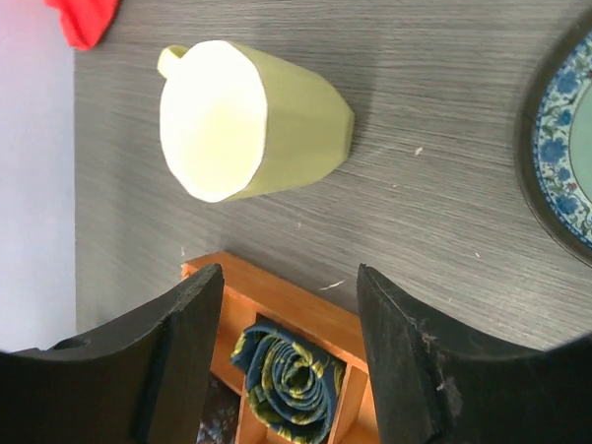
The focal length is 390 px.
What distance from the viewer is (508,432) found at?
52 mm

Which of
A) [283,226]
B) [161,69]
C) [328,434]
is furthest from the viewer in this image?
[283,226]

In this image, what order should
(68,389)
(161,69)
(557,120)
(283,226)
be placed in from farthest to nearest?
(283,226), (161,69), (557,120), (68,389)

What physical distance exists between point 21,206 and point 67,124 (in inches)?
5.42

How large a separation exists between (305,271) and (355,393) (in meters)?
0.101

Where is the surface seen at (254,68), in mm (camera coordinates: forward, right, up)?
(181, -19, 72)

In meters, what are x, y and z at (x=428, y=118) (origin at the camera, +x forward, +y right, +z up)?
(0.248, 0.085, 0.066)

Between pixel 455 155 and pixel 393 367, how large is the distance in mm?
181

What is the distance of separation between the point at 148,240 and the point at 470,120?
0.367 metres

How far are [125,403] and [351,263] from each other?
24.3 centimetres

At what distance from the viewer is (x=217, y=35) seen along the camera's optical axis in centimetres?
34.4

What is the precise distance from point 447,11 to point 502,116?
7.2 cm

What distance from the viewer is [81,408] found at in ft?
0.179

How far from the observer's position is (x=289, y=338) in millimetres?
259

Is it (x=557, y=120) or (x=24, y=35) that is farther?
(x=24, y=35)

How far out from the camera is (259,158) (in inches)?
7.37

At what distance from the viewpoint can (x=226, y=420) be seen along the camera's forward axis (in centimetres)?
31.6

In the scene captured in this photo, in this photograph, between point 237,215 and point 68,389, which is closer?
point 68,389

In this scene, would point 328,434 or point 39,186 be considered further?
point 39,186

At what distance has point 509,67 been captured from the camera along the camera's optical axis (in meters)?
0.218

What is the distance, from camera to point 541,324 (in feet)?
0.742

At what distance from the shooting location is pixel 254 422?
13.72 inches

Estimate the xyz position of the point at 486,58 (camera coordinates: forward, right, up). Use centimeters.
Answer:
(22.4, 11.0, 9.5)
